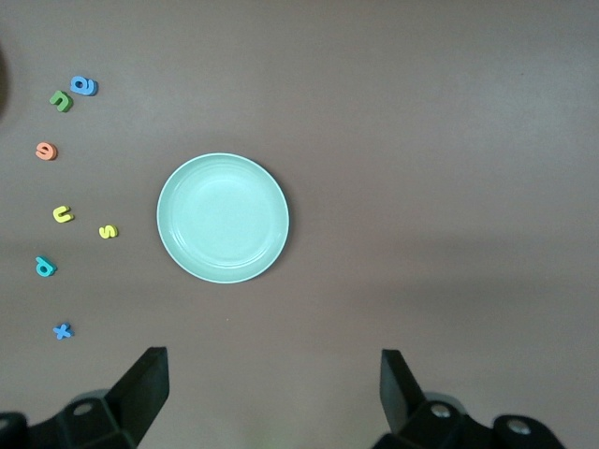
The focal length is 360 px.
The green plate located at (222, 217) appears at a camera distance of 22 inches.
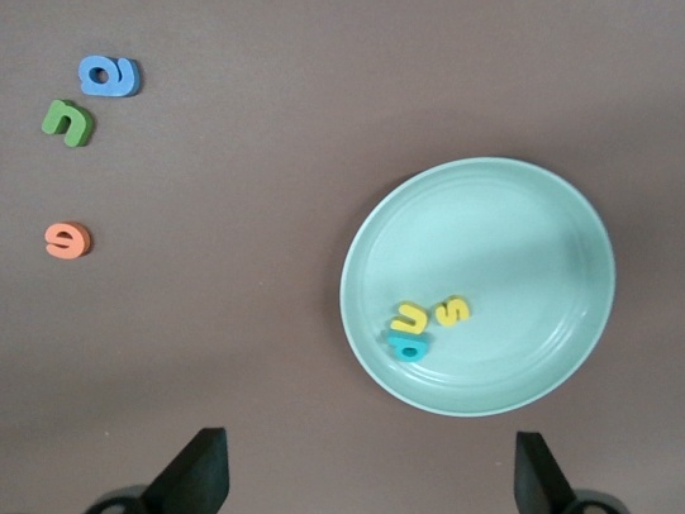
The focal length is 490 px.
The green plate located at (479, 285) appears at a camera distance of 15 inches.
